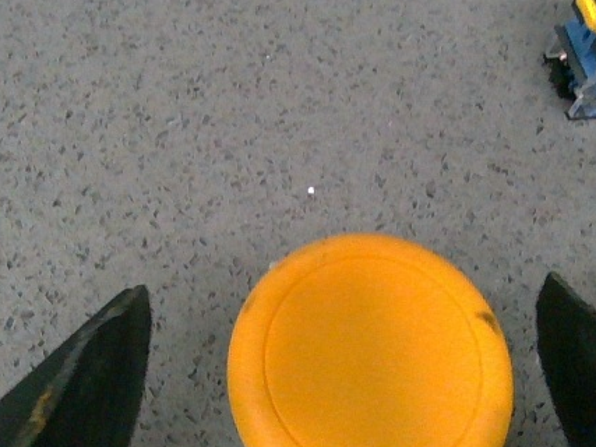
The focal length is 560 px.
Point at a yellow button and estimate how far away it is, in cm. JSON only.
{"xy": [370, 366], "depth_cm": 7.4}
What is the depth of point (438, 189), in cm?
17.0
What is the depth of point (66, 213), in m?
0.168
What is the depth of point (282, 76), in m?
0.194
